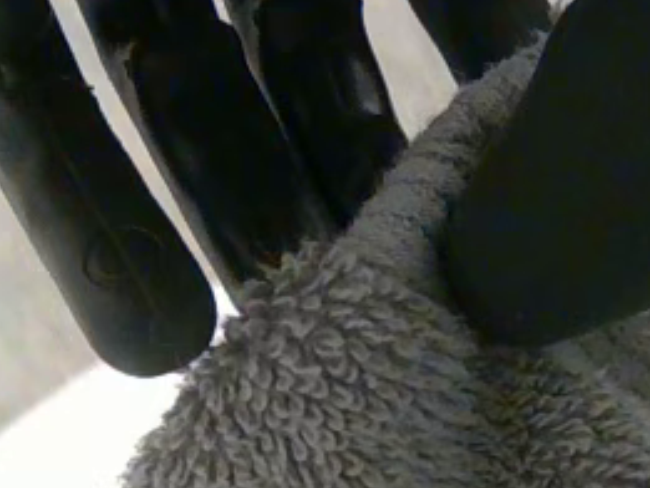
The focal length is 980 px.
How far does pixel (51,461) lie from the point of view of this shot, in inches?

25.2 in.

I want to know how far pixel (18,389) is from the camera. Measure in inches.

About 29.3 in from the camera.

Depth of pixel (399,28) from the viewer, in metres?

The camera is 0.751 m from pixel (399,28).

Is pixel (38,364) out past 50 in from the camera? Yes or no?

No.

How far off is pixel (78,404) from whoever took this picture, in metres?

0.701 m, roughly.

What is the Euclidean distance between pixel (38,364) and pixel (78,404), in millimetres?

Somewhere around 61 mm.

